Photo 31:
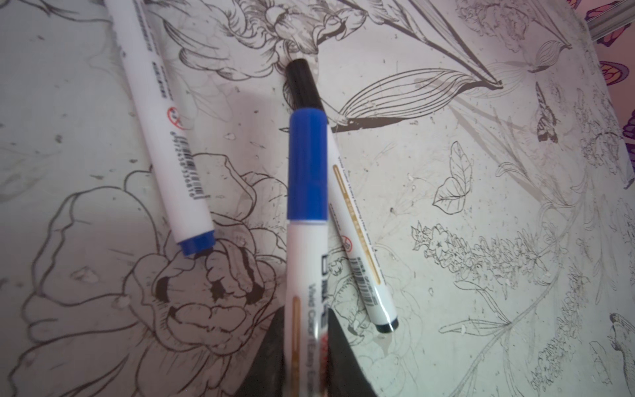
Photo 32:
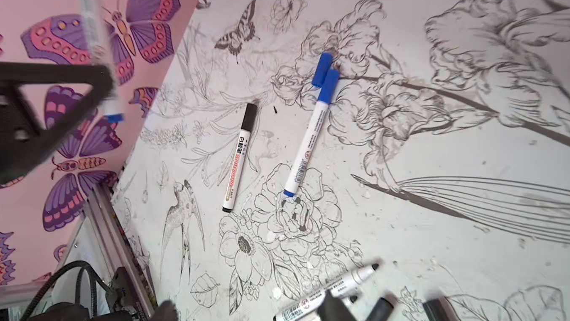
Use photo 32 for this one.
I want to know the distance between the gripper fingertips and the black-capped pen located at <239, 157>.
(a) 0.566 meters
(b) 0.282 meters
b

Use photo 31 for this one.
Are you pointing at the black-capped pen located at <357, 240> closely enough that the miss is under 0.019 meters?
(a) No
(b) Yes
a

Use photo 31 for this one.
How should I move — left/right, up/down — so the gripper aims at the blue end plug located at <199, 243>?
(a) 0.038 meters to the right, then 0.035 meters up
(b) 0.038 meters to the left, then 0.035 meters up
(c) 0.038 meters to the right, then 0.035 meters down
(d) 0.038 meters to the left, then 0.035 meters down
b

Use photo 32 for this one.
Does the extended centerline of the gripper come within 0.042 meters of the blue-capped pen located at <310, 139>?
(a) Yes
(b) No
b

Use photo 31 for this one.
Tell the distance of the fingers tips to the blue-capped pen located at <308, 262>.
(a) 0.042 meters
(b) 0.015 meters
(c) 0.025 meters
a

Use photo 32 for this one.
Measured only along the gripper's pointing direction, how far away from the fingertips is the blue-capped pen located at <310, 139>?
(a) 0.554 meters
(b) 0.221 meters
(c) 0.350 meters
b

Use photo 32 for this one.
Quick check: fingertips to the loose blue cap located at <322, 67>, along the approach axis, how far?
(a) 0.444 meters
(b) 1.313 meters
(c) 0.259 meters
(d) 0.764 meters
c

